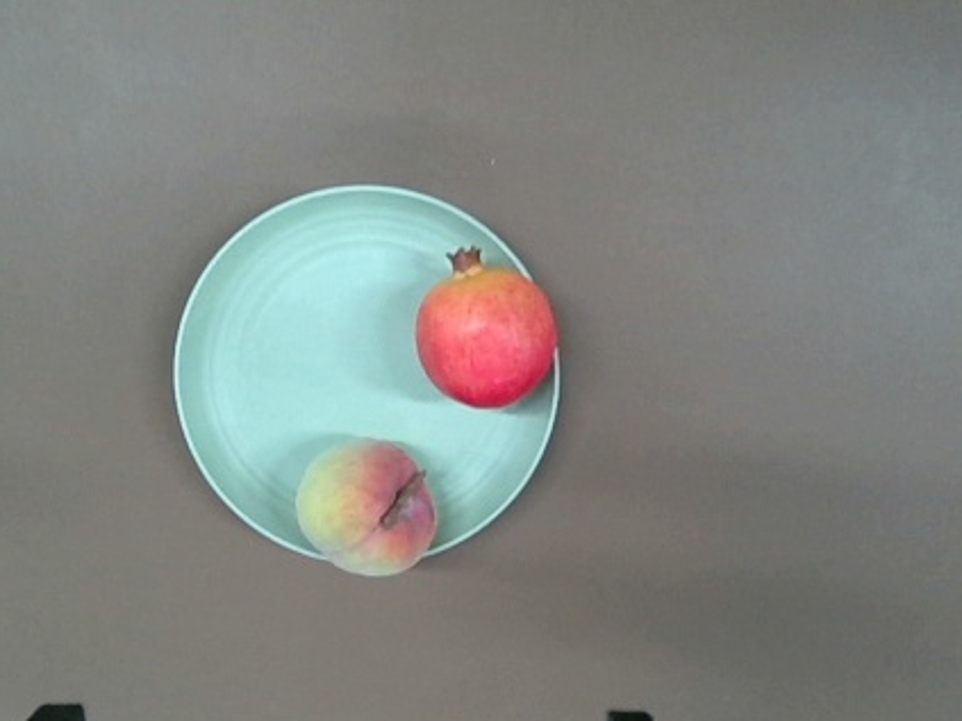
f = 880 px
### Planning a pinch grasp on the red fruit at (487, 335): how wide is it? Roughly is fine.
Looks like 0.08 m.

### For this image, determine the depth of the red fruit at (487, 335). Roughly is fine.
Roughly 0.46 m from the viewpoint.

